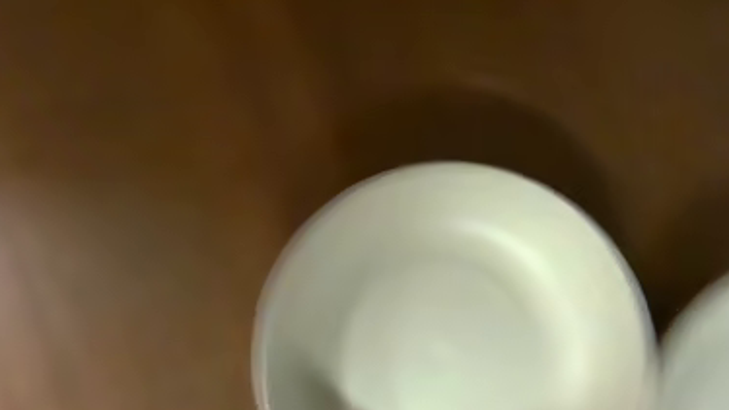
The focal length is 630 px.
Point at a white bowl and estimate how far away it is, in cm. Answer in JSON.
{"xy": [455, 348], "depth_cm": 36.6}
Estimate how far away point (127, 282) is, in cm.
35.7
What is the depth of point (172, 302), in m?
0.36
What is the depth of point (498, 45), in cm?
38.4
